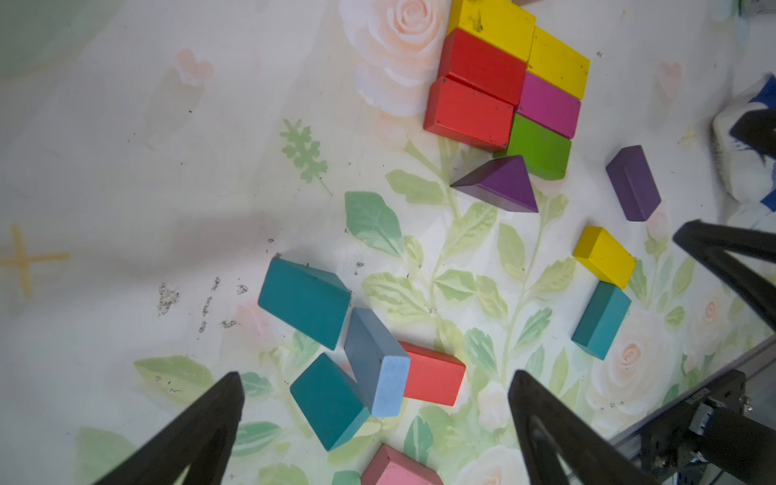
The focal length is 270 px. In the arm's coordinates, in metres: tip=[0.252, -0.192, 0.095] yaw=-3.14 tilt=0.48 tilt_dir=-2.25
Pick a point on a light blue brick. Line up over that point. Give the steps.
Light blue brick: at (378, 357)
Going straight down, the gripper lands at: (338, 303)
Gap right in the image: about 0.011 m
Gap up in the image: about -0.011 m
Image right, in the arm's axes = (cos(yaw), sin(yaw)) = (cos(-3.14), sin(-3.14)) = (-1.000, -0.002)
Image up, in the arm's axes = (-sin(yaw), cos(yaw)) = (0.002, -1.000)
Move = gap right * image right + gap up * image up = 0.011 * (-1.000, -0.002) + (-0.011) * (0.002, -1.000) = (-0.011, 0.011) m
Goal = tip + move = (0.252, -0.192) + (-0.011, 0.011) = (0.241, -0.181) m
Distance to move = sqrt((-0.011)^2 + 0.011^2) = 0.016 m
Already lined up (within 0.02 m)? 0.016 < 0.02, so yes
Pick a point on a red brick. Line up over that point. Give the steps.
Red brick: at (481, 66)
Going straight down, the gripper lands at: (338, 303)
Gap right in the image: about 0.097 m
Gap up in the image: about 0.146 m
Image right, in the arm's axes = (cos(yaw), sin(yaw)) = (cos(-3.14), sin(-3.14)) = (-1.000, -0.002)
Image up, in the arm's axes = (-sin(yaw), cos(yaw)) = (0.002, -1.000)
Move = gap right * image right + gap up * image up = 0.097 * (-1.000, -0.002) + 0.146 * (0.002, -1.000) = (-0.097, -0.146) m
Goal = tip + move = (0.252, -0.192) + (-0.097, -0.146) = (0.155, -0.338) m
Distance to move = sqrt((-0.097)^2 + (-0.146)^2) = 0.175 m
Already lined up (within 0.02 m)? 0.175 >= 0.02, so no
